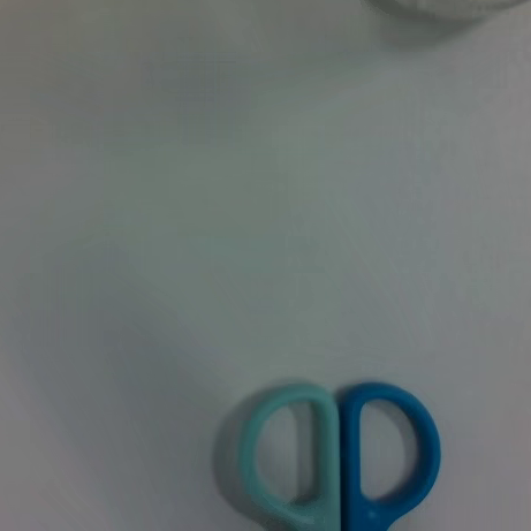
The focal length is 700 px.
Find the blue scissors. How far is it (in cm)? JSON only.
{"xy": [340, 507], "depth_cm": 18.1}
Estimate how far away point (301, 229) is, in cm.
18.8
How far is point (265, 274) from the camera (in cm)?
18.6
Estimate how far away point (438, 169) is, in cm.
19.2
